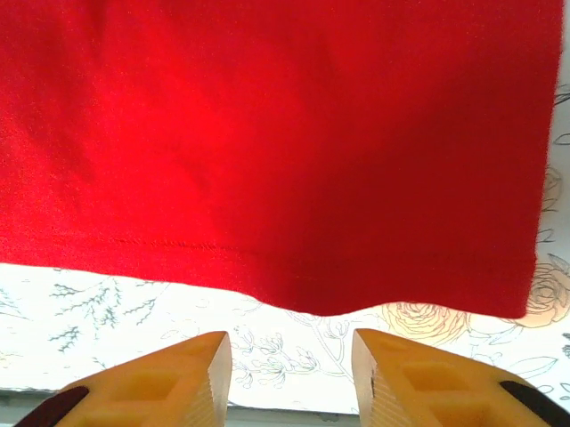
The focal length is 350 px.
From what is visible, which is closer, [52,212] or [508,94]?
[508,94]

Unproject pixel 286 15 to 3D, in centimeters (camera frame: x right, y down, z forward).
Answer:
(0.0, -6.8, 11.8)

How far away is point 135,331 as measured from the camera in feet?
0.498

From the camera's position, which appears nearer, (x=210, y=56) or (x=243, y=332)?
(x=210, y=56)

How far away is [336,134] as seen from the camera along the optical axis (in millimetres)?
125

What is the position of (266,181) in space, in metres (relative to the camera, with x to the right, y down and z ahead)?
(-0.008, -0.012, 0.130)

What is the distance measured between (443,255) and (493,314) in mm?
32

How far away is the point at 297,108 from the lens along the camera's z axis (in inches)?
4.89

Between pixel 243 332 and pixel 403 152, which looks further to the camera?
pixel 243 332

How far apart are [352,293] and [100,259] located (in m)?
0.105

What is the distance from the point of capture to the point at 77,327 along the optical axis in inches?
6.10

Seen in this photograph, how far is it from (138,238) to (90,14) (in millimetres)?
85

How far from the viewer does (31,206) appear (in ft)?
0.468

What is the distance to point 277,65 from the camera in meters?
0.122

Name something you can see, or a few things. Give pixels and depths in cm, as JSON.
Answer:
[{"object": "stitched hem", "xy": [294, 276], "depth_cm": 13.6}]

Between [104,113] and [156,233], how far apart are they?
1.96 inches

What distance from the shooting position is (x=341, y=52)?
119 millimetres

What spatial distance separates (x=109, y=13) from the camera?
0.405ft
